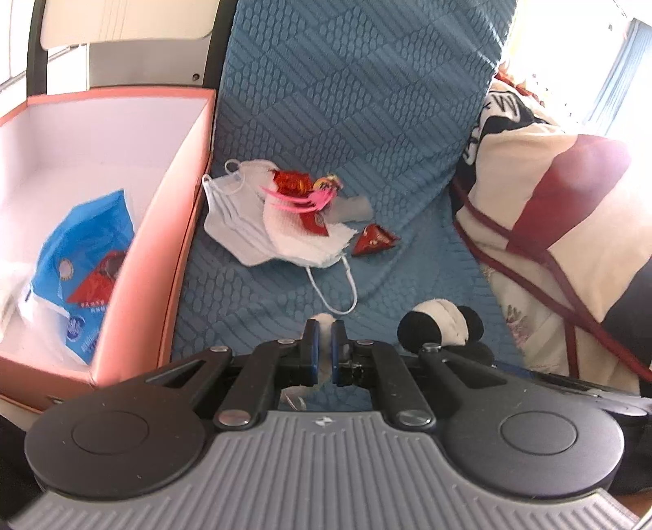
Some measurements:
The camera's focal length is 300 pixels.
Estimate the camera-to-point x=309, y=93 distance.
About 0.330 meters
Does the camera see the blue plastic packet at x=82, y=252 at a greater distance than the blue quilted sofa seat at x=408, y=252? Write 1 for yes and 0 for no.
0
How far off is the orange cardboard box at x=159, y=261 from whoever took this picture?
About 0.177 meters
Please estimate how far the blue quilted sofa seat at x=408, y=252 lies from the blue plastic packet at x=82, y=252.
About 0.362 meters
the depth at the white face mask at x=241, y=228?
About 0.321 meters
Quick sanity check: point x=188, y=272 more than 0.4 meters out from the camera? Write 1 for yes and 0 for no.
0
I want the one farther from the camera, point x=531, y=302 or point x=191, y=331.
Point x=531, y=302
